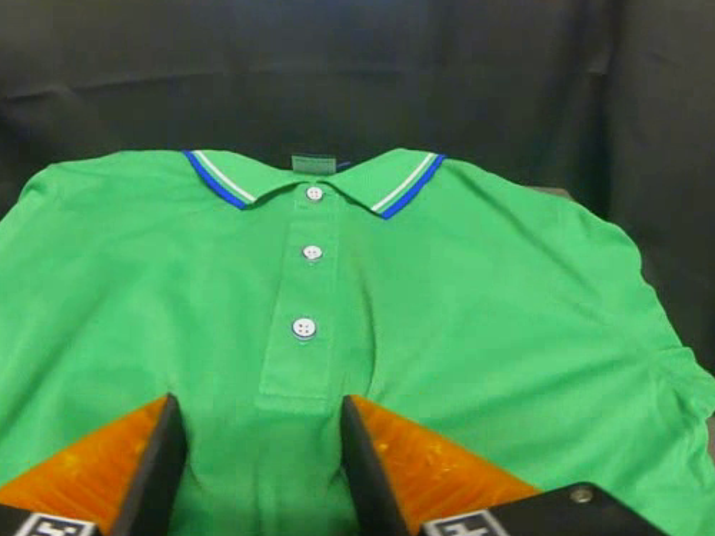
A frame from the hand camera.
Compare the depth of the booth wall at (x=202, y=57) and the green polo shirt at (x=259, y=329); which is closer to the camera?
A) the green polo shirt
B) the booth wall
A
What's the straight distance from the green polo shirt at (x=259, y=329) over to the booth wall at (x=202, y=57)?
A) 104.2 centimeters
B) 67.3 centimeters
B
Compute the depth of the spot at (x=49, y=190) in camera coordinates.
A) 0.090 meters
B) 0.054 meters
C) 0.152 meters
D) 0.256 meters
D
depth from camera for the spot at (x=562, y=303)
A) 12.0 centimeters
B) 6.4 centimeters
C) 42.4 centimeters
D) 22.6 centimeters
D
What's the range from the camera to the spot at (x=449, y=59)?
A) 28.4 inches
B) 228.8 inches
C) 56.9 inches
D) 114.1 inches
A
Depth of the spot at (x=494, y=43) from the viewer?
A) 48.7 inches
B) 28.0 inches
B
